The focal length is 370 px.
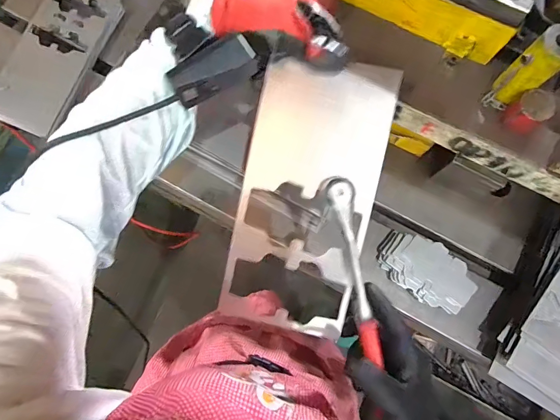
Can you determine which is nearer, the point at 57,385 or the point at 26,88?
the point at 57,385

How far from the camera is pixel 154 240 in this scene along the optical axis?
5.054ft

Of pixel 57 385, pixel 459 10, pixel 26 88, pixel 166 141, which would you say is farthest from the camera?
pixel 26 88

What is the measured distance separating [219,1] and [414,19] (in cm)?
27.8

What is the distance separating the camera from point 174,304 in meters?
1.426

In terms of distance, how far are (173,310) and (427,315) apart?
110.7 centimetres

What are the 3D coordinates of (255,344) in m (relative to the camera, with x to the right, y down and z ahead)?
(-0.034, 0.183, 0.499)

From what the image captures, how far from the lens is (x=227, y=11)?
11.98 inches

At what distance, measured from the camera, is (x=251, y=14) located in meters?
0.307

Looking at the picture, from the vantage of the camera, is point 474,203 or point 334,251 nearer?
point 334,251

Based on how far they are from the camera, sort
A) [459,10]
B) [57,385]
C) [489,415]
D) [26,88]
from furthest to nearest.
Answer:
[489,415] → [26,88] → [459,10] → [57,385]

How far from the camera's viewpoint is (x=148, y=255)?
154.4 cm

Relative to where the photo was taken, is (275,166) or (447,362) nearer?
(275,166)

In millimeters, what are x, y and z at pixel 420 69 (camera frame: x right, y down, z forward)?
(180, -179, 470)

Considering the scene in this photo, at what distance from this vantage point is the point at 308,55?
316 millimetres

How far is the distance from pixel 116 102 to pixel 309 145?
169 millimetres

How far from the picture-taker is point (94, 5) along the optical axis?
63.7 centimetres

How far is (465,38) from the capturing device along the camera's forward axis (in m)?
0.449

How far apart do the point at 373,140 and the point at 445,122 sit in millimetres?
184

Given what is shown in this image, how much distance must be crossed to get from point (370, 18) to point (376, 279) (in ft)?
1.188

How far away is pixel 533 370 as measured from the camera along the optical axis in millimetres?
474

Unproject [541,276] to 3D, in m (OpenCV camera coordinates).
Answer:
(0.356, 0.090, 0.500)

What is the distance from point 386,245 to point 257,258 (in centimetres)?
25.5
